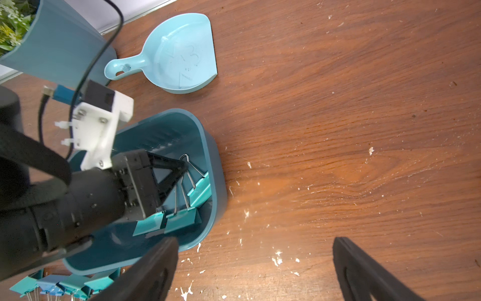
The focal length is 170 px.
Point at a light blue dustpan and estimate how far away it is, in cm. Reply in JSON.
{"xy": [176, 59], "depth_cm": 32.6}
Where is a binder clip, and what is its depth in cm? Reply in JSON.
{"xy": [102, 279], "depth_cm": 27.5}
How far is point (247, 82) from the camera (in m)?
0.289
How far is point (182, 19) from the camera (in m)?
0.326
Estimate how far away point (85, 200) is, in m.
0.153
